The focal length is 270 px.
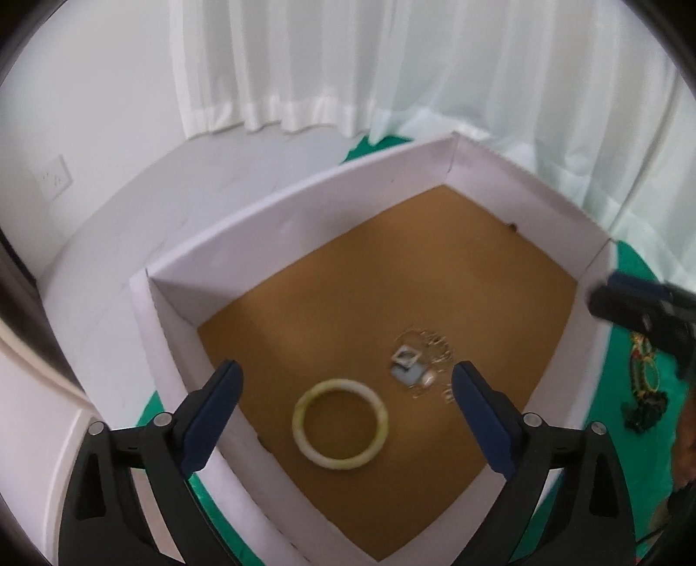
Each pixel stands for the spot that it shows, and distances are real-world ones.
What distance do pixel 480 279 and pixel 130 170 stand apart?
2.790ft

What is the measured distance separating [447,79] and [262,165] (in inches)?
17.06

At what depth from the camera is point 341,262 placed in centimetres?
28.5

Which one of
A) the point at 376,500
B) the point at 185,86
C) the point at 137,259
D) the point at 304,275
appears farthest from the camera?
the point at 185,86

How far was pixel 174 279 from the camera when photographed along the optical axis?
0.172m

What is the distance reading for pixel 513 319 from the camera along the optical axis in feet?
0.802

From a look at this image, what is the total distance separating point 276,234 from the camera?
0.228 meters

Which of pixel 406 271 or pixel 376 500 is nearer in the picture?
pixel 376 500

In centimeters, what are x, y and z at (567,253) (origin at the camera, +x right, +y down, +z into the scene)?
(31.8, -4.9, 28.7)

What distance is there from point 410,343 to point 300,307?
0.346 ft

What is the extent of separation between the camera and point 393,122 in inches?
19.59

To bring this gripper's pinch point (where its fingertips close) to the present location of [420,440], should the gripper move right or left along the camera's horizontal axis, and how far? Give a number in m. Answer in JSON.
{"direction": "right", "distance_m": 0.056}

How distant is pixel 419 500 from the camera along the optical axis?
144 mm

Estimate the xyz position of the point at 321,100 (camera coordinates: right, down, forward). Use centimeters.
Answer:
(-6.4, -47.5, 56.0)

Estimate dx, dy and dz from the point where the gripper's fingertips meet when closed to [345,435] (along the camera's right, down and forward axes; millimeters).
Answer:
(0, 74, 47)

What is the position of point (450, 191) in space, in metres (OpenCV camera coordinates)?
(0.168, -0.156, 0.392)

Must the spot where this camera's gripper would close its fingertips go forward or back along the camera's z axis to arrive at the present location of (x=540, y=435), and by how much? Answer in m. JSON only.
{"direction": "back", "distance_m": 0.077}

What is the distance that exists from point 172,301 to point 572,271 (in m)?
0.484

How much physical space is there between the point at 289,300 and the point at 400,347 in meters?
0.111

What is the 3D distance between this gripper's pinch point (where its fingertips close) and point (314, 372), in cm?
9.0

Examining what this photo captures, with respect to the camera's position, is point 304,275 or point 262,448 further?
point 304,275

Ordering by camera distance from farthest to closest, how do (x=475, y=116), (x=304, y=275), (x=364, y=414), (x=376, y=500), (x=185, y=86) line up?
1. (x=185, y=86)
2. (x=475, y=116)
3. (x=304, y=275)
4. (x=364, y=414)
5. (x=376, y=500)

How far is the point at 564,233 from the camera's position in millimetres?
280

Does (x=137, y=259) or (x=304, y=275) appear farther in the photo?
(x=137, y=259)

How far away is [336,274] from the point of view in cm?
27.4

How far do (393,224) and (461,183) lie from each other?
0.159m

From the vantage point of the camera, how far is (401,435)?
0.585 ft
